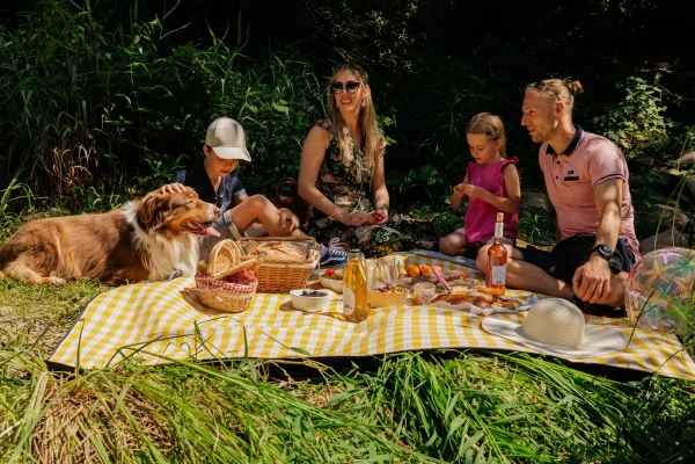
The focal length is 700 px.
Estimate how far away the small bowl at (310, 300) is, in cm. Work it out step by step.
Opposite edges: (289, 298), (330, 298)
True size ≈ 22.0 cm
Size in the image = 330 - 289 = 41 px
Distance = focal length · true size / size in the image = 700 · 22.0 / 41 = 375.6 cm
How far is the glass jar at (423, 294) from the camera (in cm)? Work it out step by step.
Opposite edges: (410, 293), (436, 293)
True size ≈ 14.2 cm
Size in the image = 436 - 410 = 26 px
Distance = focal length · true size / size in the image = 700 · 14.2 / 26 = 382.3 cm
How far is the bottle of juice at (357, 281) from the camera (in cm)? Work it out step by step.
Opposite edges: (356, 249), (356, 322)
True size ≈ 37.1 cm
Size in the image = 322 - 249 = 73 px
Distance = focal length · true size / size in the image = 700 · 37.1 / 73 = 355.8 cm
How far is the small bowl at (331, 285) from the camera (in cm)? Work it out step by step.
Opposite edges: (319, 282), (343, 287)
True size ≈ 14.2 cm
Size in the image = √((343 - 319)² + (287 - 282)²) = 25 px
Distance = focal length · true size / size in the image = 700 · 14.2 / 25 = 397.6 cm
